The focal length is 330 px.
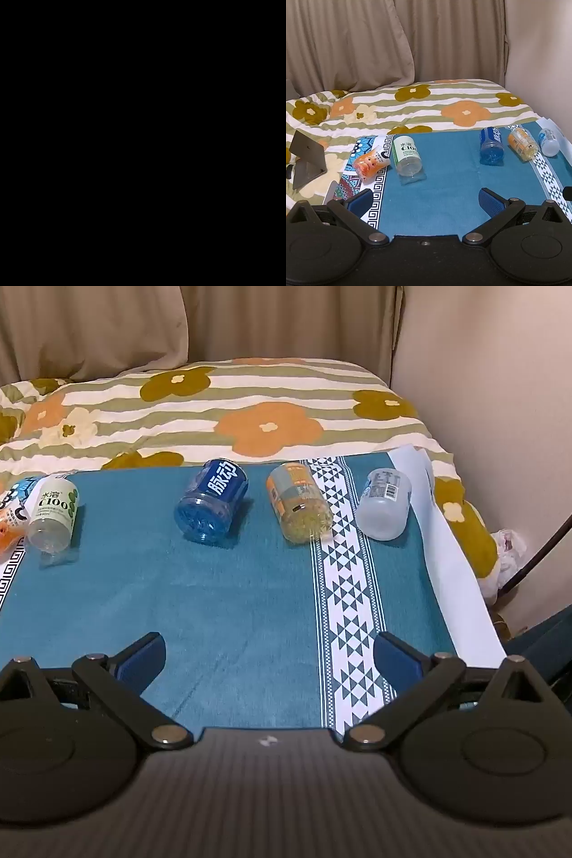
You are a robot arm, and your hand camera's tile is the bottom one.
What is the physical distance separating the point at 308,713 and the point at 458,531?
455 mm

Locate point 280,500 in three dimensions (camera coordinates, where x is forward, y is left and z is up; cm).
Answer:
(36.6, 0.6, 7.9)

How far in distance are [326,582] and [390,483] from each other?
5.40 inches

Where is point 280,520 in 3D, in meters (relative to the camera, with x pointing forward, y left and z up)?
(0.364, 0.005, 0.056)

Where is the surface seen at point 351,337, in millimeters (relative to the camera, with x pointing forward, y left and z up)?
(1238, -316, 1058)

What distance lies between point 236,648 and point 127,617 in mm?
123

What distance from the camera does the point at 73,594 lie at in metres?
0.335

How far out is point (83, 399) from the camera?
3.212ft

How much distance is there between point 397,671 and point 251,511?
0.330 metres

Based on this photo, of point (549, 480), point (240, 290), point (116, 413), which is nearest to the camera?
point (549, 480)

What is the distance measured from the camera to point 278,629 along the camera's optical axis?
0.325 meters

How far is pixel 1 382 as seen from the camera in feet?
3.300

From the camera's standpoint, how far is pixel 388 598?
0.347 meters

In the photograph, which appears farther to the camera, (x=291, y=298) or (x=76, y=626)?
(x=291, y=298)

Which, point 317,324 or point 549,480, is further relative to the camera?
point 317,324

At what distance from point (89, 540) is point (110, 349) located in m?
1.293

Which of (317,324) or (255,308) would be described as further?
(317,324)

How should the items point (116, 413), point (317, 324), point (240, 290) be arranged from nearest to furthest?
point (116, 413)
point (240, 290)
point (317, 324)

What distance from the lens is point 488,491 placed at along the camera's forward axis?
0.833 m

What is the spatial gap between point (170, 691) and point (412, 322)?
1.436m

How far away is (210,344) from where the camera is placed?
121.3 centimetres

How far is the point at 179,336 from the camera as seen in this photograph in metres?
1.036

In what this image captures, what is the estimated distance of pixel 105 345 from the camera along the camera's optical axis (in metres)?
1.080
